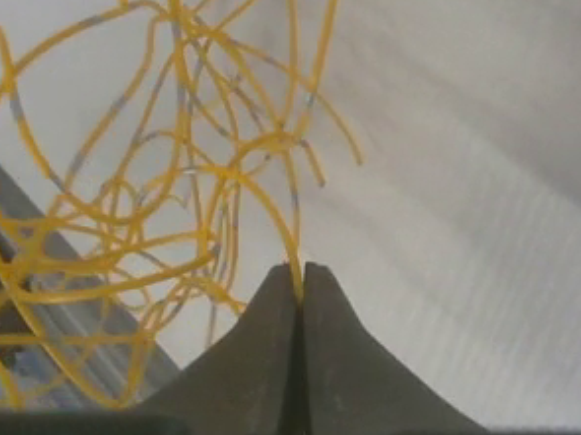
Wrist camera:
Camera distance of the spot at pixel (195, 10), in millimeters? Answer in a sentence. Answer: The spot at pixel (195, 10) has a depth from the camera of 244 mm.
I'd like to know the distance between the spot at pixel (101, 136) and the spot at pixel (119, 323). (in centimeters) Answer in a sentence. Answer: The straight-line distance between the spot at pixel (101, 136) and the spot at pixel (119, 323) is 8.5 cm.
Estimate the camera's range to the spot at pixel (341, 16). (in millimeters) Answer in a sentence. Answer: From the lens, the spot at pixel (341, 16) is about 201 mm away.
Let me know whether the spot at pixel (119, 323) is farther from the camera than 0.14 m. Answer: Yes.
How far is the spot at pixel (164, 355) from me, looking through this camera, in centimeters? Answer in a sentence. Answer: The z-distance from the camera to the spot at pixel (164, 355) is 31.8 cm.
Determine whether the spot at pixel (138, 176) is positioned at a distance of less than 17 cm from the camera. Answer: No.
